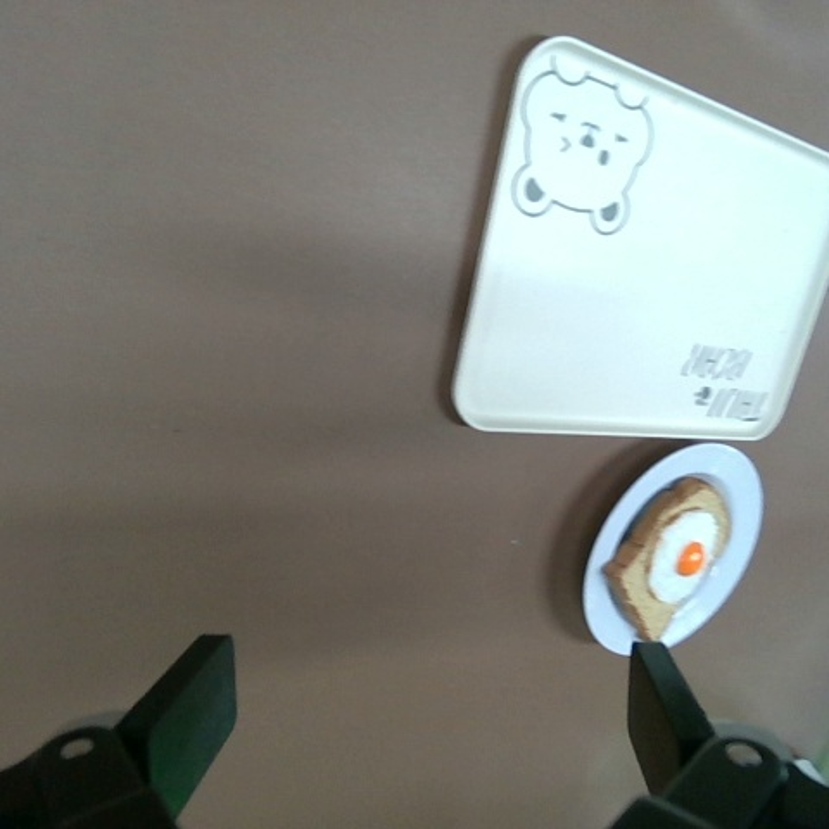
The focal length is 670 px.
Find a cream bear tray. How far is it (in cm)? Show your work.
Location: (660, 249)
Edges: (621, 434), (695, 93)
Apparent size = sqrt((695 - 621)^2 + (434 - 93)^2) = 349 px
Real size ≈ 27.0 cm
Distance = focal length * real size / apparent size = 670 * 27.0 / 349 = 51.8 cm
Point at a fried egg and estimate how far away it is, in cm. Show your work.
Location: (683, 556)
Edges: (665, 602), (700, 510)
Apparent size = sqrt((700 - 665)^2 + (602 - 510)^2) = 98 px
Real size ≈ 8.9 cm
Distance = focal length * real size / apparent size = 670 * 8.9 / 98 = 60.8 cm
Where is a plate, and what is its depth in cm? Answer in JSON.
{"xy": [717, 465], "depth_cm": 61.6}
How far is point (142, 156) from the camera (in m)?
0.341
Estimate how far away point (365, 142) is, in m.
0.394
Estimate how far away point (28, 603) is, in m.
0.383
